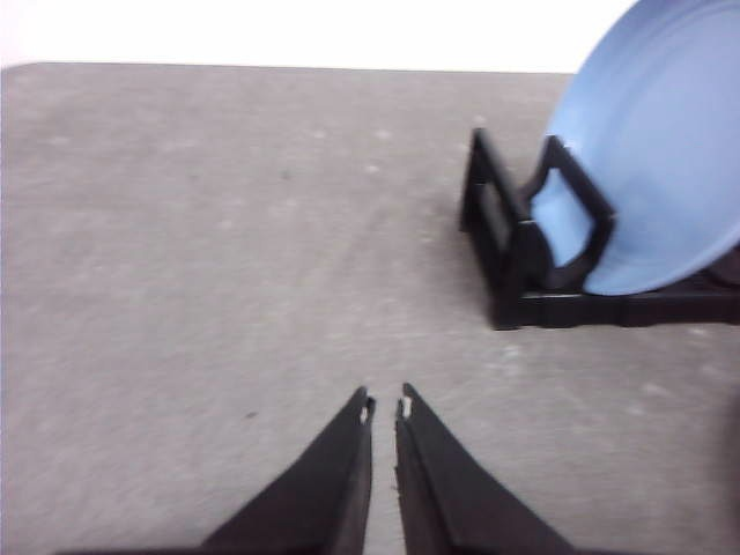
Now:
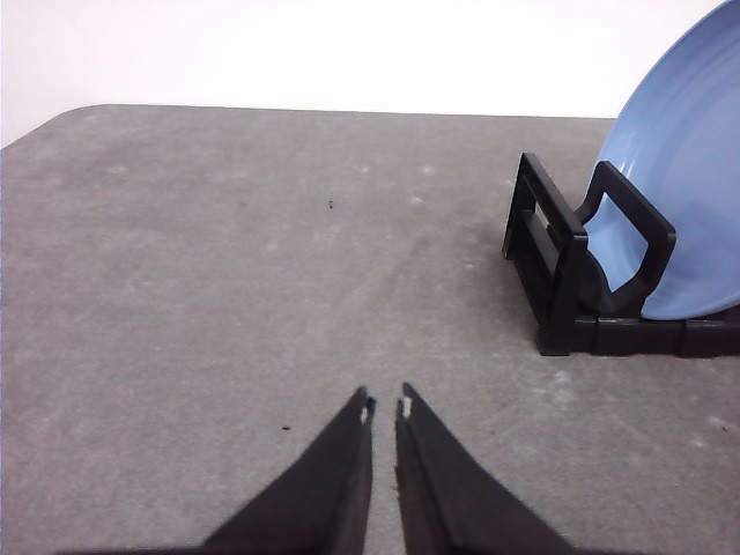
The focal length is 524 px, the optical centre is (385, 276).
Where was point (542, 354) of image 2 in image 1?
[494, 329]
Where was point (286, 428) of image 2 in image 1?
[250, 415]
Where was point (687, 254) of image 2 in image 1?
[630, 228]
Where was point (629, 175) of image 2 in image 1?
[575, 148]
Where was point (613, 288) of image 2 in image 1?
[559, 262]
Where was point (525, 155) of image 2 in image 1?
[477, 132]
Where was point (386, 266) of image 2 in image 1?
[344, 242]
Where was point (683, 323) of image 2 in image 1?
[625, 296]
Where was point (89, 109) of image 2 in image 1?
[22, 69]
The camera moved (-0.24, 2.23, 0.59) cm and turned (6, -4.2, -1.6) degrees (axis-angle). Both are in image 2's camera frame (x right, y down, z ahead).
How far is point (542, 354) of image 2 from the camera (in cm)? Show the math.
Same point in image 1: (494, 329)
Lens distortion: small
Without the rotation = (494, 329) rotated by (-6, 4.2, 1.6) degrees = (535, 390)
Shift in y = 390 - 354 = 36 px
Pixels from centre = 390 - 276 = 114 px
Depth = (focal length × move down - pixels from centre × move ahead) / shift = (524 × 2.23 - 114 × 0.59) / 36 = (1168.52 - 67.26) / 36 = 1101.26 / 36 = 30.6 cm
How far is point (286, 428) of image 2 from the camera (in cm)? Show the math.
Same point in image 1: (250, 415)
Lens distortion: small
Without the rotation = (250, 415) rotated by (-6, 4.2, 1.6) degrees = (282, 469)
Shift in y = 469 - 428 = 41 px
Pixels from centre = 469 - 276 = 193 px
Depth = (focal length × move down - pixels from centre × move ahead) / shift = (524 × 2.23 - 193 × 0.59) / 41 = (1168.52 - 113.87) / 41 = 1054.65 / 41 = 25.7 cm
